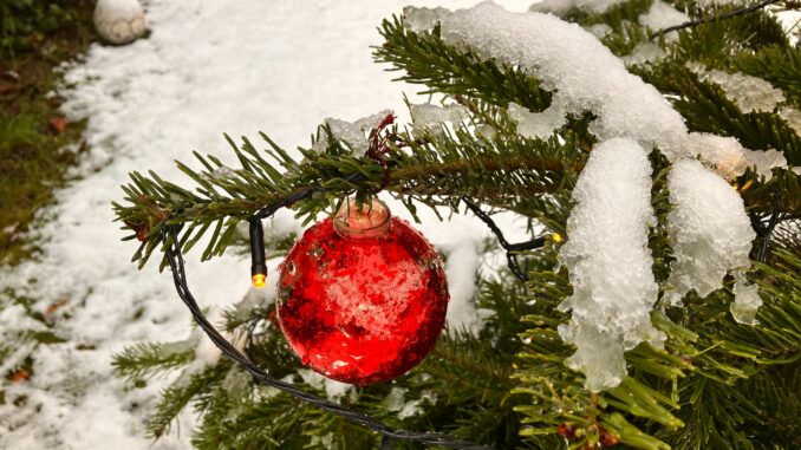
* **the red christmas ornament range from camera:** 39 cm
* **far object point (375, 249) vs point (714, 243):** point (375, 249)
* **point (500, 164) observed depth:** 37 cm
* **distance point (500, 164) to point (714, 243):** 8 cm
* **direct distance point (770, 124)–the red christmas ornament at (363, 297):** 16 cm
* **point (770, 124) depth:** 38 cm
